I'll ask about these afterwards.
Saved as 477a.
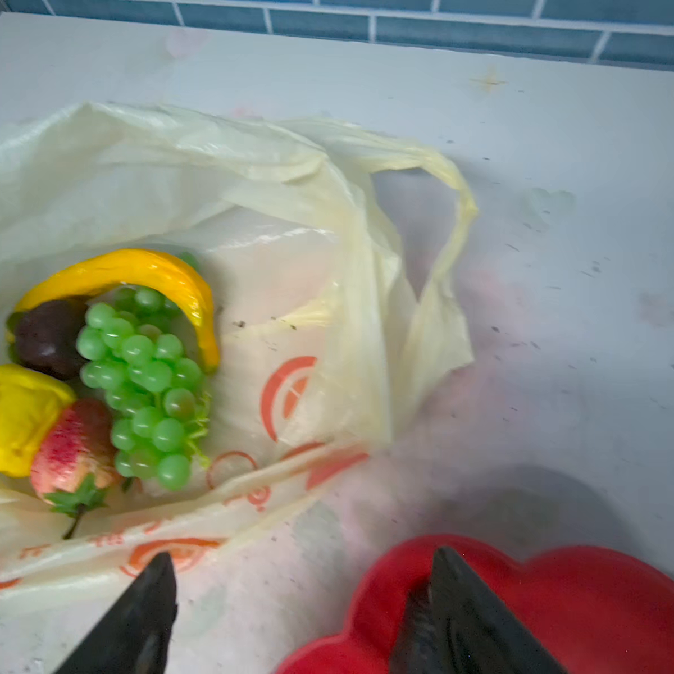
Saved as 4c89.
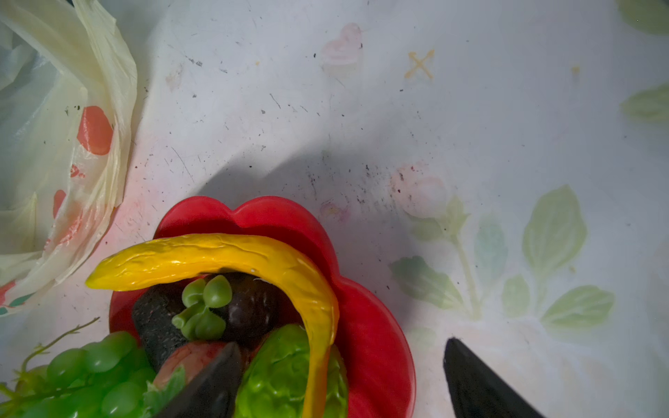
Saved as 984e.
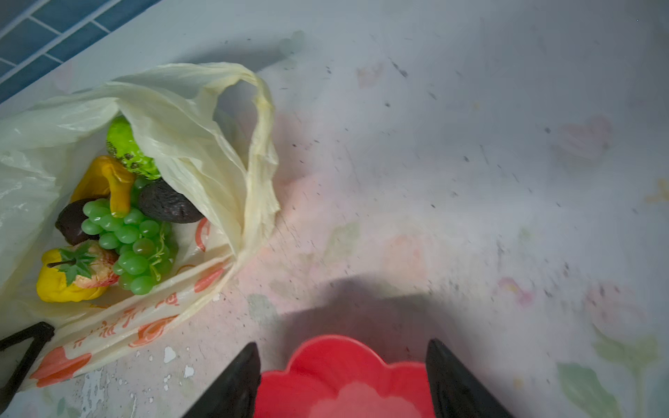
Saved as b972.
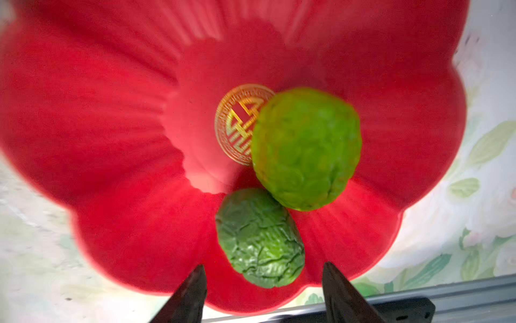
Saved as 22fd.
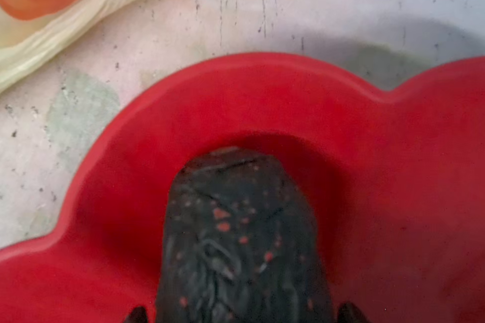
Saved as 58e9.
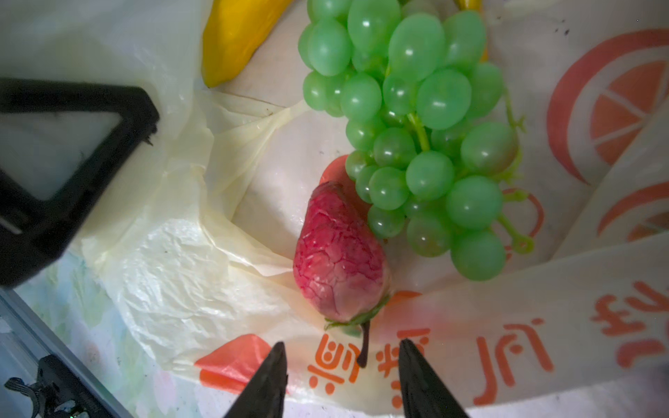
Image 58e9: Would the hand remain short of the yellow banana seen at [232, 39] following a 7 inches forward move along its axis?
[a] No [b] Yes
a
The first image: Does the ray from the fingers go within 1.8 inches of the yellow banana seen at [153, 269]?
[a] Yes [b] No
b
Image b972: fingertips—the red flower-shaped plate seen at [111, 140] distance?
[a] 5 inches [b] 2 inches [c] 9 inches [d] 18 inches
a
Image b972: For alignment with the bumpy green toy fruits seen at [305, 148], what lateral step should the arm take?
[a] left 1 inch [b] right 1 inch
b
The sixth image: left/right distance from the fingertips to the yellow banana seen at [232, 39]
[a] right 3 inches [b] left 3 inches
b
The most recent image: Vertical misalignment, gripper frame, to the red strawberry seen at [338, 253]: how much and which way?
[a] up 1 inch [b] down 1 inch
a
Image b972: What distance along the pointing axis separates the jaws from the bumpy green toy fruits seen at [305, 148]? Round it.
1 inch
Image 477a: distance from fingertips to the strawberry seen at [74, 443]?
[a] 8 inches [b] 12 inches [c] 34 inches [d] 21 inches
a
